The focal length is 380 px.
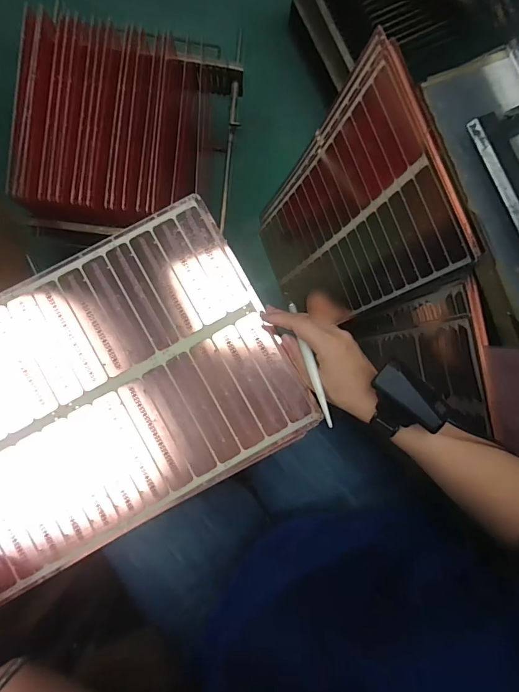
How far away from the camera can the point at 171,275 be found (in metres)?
0.453

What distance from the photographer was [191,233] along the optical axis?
1.506ft

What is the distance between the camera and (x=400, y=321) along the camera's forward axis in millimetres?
744

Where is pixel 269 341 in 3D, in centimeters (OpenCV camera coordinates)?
(1.1, -0.5, 44.8)

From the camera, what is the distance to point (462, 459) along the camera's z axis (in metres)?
0.336

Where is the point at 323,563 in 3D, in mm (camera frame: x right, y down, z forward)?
(60, 205, 358)

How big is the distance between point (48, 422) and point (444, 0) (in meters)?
0.944

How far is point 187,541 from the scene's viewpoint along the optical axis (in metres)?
0.444

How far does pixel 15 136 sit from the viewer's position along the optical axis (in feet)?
2.109

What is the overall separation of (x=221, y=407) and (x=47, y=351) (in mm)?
215

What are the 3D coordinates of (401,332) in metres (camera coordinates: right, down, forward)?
(0.281, -0.026, 0.745)

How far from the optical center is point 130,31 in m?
0.683

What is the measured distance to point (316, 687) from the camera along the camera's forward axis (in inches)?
9.15

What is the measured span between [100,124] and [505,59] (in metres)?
0.614

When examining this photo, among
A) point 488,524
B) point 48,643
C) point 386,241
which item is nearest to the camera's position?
point 488,524

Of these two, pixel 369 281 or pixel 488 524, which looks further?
pixel 369 281

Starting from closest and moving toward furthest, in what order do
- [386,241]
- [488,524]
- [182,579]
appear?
[488,524]
[182,579]
[386,241]

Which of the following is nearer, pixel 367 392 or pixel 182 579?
pixel 367 392

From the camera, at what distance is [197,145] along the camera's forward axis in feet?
2.182

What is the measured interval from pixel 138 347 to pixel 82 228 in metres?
0.423

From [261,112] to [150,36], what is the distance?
40.3 cm

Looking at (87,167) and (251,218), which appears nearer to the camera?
(87,167)

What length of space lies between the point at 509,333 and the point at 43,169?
2.522 feet
